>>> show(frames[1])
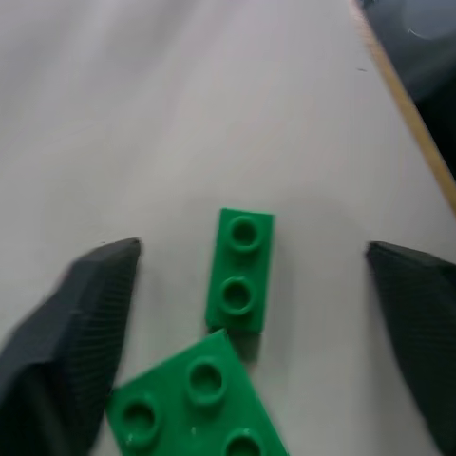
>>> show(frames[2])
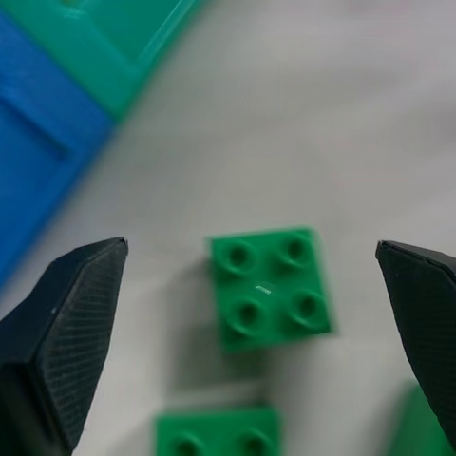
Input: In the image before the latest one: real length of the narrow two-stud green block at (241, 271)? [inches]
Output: roughly 1.2 inches
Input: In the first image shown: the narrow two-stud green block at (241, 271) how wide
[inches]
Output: roughly 0.6 inches
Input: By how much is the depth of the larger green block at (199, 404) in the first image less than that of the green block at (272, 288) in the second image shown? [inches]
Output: 1.1 inches
